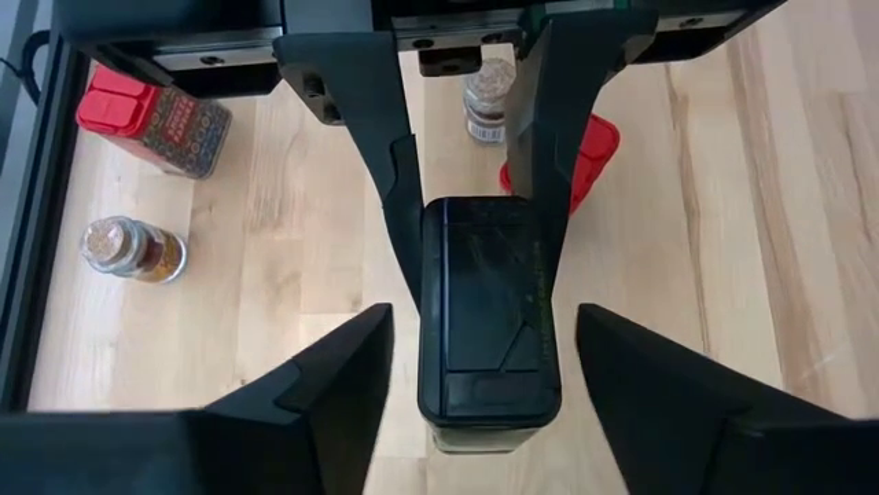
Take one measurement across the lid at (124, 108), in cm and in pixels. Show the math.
Physical size ≈ 4.4 cm
Endpoints: (86, 94), (149, 118)
Apparent size = √((149 - 86)² + (118 - 94)²) = 67 px
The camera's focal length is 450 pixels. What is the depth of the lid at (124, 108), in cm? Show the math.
Depth = focal length × physical size / apparent size = 450 × 4.4 / 67 = 29.6 cm
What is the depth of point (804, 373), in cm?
28.6
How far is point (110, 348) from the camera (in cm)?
33.3
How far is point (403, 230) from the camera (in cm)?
11.8
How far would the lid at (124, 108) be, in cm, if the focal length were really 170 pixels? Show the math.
Depth = focal length × physical size / apparent size = 170 × 4.4 / 67 = 11.2 cm
